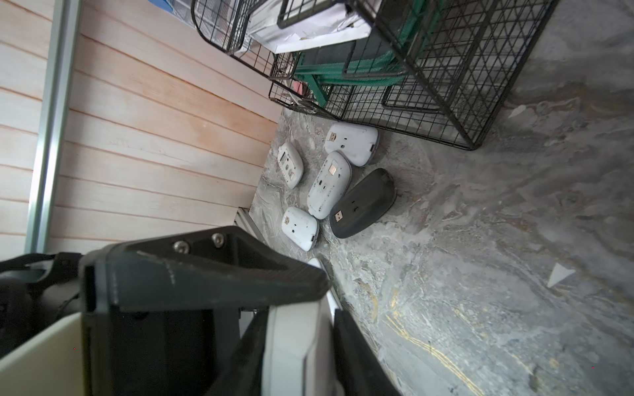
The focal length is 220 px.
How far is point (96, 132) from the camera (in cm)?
48.0
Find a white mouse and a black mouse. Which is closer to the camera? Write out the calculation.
White mouse: pixel (300, 226), depth ~ 39.6 cm
Black mouse: pixel (366, 201), depth ~ 28.8 cm
Comparison: 28.8 < 39.6
Closer: black mouse
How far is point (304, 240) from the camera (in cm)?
38.3
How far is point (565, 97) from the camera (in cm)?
17.8
